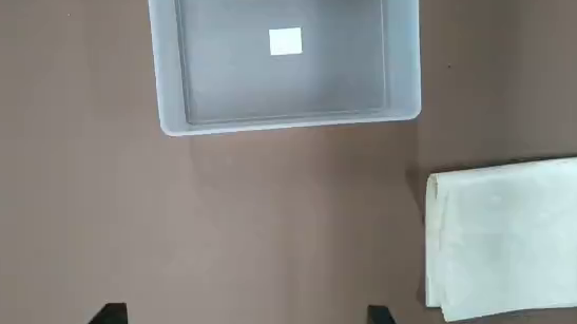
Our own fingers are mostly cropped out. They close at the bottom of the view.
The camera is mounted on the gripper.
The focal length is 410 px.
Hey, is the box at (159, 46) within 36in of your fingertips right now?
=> Yes.
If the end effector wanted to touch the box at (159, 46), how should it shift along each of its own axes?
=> Left: 5.5in, then up: 6.7in, then forward: 14.9in.
